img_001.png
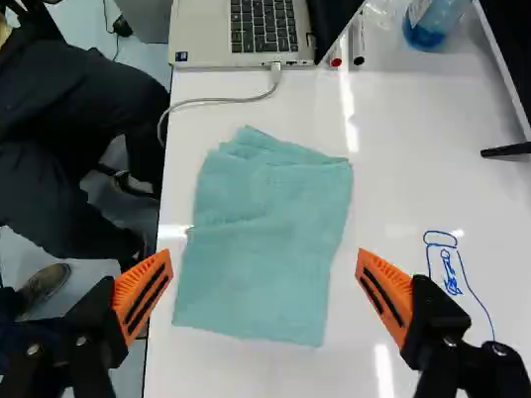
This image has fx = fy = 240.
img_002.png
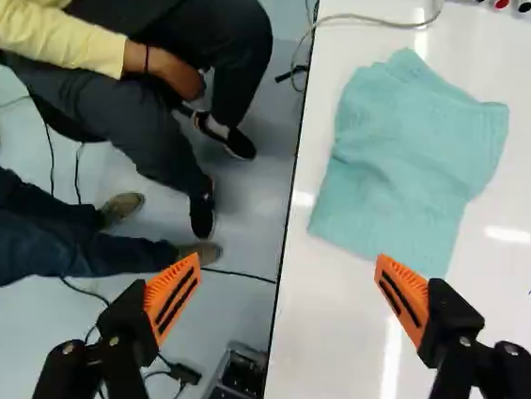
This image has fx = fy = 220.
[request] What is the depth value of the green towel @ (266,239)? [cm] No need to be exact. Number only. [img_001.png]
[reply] 26
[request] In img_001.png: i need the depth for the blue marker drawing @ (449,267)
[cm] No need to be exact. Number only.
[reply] 29
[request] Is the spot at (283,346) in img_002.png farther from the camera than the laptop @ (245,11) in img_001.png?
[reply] No
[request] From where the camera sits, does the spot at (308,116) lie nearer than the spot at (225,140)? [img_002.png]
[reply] Yes
